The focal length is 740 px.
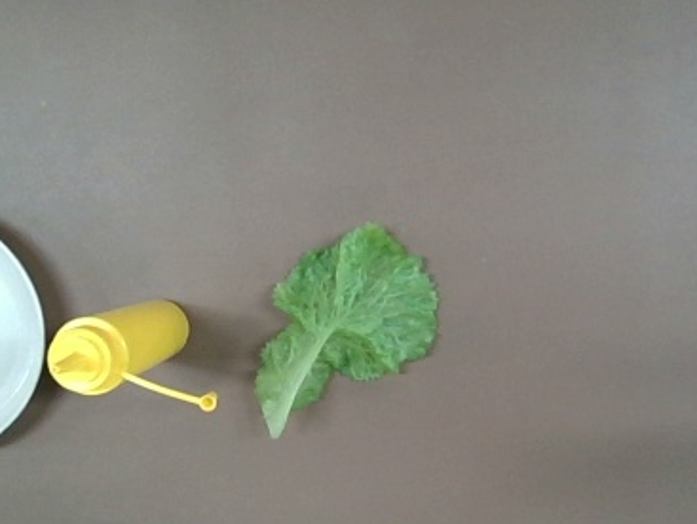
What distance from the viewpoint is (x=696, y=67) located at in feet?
1.80

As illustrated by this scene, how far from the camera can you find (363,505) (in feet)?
1.91

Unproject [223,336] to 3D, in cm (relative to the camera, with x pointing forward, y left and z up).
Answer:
(58.4, 9.8, -6.0)

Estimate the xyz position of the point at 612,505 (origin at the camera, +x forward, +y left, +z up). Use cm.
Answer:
(56.9, -21.3, -19.7)

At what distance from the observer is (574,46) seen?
1.818 ft

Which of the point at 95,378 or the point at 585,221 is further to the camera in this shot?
the point at 585,221

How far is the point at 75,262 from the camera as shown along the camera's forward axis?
0.59 metres

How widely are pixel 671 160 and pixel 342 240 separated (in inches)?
10.17

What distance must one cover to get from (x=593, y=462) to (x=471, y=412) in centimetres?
10.6

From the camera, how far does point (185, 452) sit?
591 mm

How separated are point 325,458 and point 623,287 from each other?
0.27 meters

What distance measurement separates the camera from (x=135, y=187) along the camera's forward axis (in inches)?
22.91

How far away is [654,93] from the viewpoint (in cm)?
55.2

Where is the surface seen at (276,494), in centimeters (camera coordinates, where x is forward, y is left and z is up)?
(58.8, 5.8, -18.9)

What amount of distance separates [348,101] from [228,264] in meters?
0.16

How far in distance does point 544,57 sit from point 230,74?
237 mm

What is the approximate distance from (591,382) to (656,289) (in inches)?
3.47

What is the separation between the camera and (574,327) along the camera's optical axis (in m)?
0.56

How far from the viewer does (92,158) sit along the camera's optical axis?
583mm

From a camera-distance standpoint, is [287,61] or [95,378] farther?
[287,61]

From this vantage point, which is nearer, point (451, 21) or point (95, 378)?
point (95, 378)
